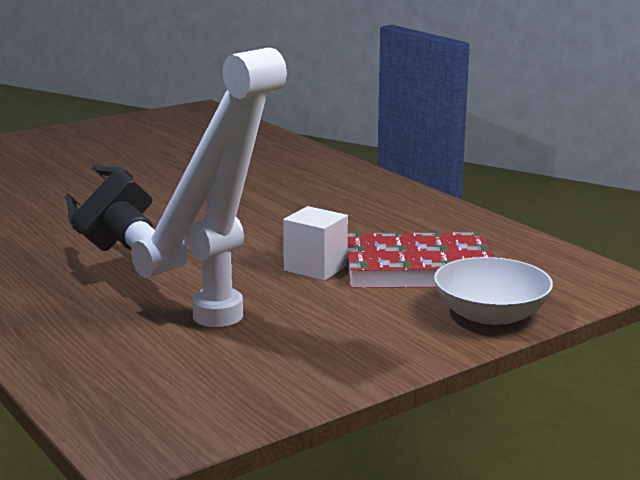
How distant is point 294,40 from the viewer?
443.2 centimetres

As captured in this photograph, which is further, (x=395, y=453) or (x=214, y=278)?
(x=395, y=453)

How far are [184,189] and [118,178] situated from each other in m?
0.231

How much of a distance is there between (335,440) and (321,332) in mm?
925

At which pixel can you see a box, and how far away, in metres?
[315,242], 1.613 metres

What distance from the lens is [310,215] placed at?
1.646 metres

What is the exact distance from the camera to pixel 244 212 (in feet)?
6.252

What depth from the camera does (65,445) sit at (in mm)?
1204

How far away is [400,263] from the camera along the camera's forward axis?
1.616 metres

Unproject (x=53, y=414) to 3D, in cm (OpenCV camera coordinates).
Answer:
(-31.3, 20.5, 126.6)

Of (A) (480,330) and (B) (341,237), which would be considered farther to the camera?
(B) (341,237)

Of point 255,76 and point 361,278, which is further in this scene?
point 361,278

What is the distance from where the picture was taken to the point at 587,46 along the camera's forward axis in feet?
12.499

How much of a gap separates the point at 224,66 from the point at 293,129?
3.281 metres

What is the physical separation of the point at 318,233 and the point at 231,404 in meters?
0.392

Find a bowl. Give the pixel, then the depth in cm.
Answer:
(493, 288), 156.7 cm

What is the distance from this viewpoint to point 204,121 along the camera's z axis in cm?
246.7

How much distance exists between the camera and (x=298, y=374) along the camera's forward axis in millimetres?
1356

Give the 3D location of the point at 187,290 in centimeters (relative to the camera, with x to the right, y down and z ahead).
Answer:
(-19.6, 7.5, 159.4)
